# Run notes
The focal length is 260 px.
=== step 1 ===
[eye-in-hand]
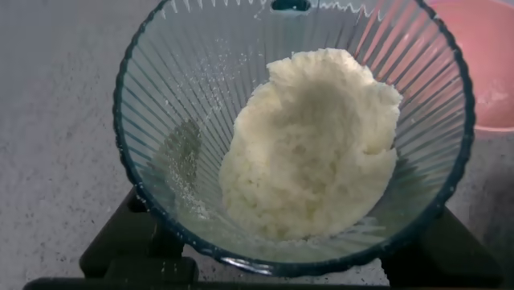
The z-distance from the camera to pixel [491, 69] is 25.8cm.
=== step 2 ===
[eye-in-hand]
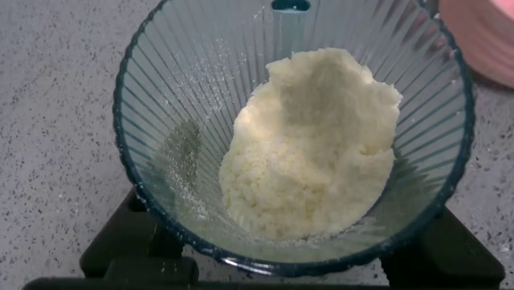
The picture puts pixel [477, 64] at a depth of 16.6cm.
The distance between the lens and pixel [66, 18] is 27.4cm.
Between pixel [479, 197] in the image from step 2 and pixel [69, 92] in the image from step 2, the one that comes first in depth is pixel [479, 197] in the image from step 2.
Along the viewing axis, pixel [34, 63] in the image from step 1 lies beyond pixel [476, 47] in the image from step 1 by 11.2cm.
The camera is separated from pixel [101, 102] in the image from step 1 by 33.3cm.
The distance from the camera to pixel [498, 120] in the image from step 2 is 18.2cm.
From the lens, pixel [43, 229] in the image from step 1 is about 27.0cm away.
